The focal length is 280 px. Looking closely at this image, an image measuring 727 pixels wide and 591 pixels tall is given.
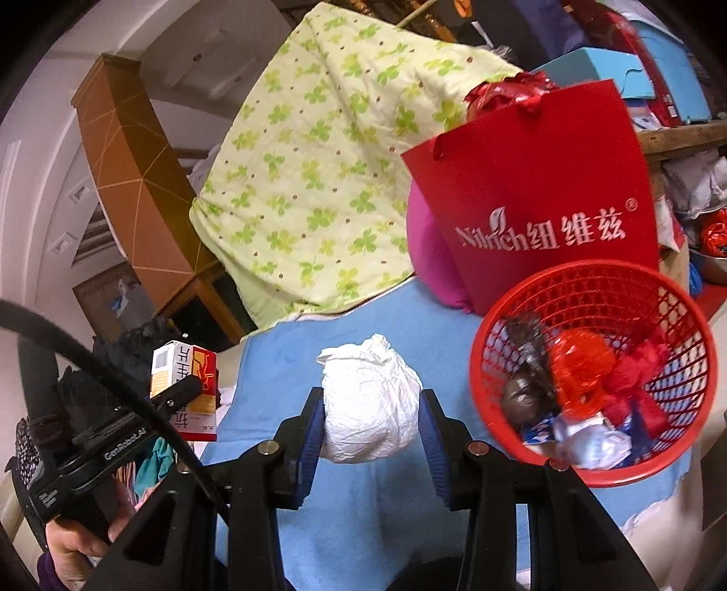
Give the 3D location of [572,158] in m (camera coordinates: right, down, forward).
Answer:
(0.203, -0.160, 0.186)

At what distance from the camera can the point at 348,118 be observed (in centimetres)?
92.3

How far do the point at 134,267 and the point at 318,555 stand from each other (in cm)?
151.8

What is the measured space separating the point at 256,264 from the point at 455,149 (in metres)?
1.019

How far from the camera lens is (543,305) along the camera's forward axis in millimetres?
271

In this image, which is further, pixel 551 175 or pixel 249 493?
pixel 551 175

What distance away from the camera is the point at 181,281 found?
42.38 inches

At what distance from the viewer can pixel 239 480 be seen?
61 millimetres

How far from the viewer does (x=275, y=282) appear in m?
1.083

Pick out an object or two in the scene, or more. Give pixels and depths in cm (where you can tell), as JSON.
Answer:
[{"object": "crumpled white paper wad", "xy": [370, 409], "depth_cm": 11.4}, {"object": "red paper gift bag", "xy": [545, 205], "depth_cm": 24.1}, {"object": "round red plastic mesh basket", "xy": [595, 373]}]

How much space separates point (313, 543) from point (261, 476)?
316mm

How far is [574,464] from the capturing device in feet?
0.396

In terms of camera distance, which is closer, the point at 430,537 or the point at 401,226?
the point at 430,537

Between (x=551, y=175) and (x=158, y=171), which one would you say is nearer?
(x=551, y=175)

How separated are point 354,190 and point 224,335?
0.873 m

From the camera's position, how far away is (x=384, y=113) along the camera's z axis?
0.679 meters

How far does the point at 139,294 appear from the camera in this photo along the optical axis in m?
3.471

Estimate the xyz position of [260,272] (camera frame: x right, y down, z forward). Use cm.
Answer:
(-44.9, -19.9, 109.4)
